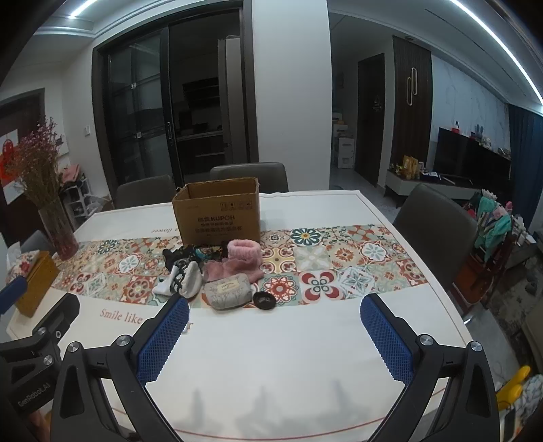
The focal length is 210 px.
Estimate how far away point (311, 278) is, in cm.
47.4
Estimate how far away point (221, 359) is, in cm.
31.6
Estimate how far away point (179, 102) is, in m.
2.973
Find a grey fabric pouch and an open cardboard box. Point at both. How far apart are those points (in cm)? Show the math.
Grey fabric pouch: at (228, 294), depth: about 40.4 cm
Open cardboard box: at (217, 212), depth: about 53.0 cm
Gap in the image plane: about 18.8 cm
Depth gap = 53.0 - 40.4 = 12.6 cm
Straight-line distance = sqrt(gap in the image plane^2 + depth gap^2) = sqrt(18.8^2 + 12.6^2) = 22.6 cm
